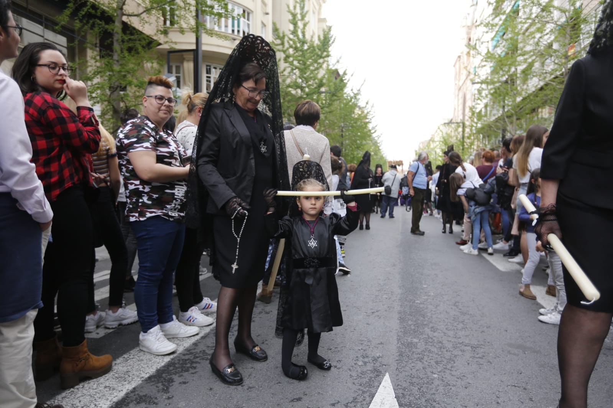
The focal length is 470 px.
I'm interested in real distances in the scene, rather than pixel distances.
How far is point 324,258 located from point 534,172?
3.29m

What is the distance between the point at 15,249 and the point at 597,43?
2.73 metres

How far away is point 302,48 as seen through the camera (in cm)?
2402

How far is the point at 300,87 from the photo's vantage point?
933 inches

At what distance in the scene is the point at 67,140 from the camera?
9.28 ft

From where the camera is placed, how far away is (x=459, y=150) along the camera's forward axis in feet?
159

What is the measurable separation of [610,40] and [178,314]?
3.90 meters

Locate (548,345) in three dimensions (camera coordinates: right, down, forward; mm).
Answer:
(1997, 1170, 3893)

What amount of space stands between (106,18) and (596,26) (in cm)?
1354

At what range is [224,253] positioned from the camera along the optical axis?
3123 millimetres

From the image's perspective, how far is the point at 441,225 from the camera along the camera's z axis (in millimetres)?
14445

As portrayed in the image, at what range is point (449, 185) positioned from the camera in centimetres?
1089

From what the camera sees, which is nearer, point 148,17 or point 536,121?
point 148,17

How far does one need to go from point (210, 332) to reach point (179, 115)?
223 cm

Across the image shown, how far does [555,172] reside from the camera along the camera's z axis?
7.02ft

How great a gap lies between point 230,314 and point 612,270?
220 cm

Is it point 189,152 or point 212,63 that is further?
point 212,63

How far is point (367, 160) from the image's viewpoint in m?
9.16

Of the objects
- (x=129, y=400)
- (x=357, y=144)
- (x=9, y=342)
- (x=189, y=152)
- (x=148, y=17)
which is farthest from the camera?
(x=357, y=144)

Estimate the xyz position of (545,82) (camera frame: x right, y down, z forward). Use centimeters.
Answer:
(854, -434, 1683)

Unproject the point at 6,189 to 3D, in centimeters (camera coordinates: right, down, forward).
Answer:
(-132, -6, 207)

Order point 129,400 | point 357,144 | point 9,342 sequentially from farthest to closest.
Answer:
point 357,144 > point 129,400 > point 9,342

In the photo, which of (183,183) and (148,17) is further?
(148,17)
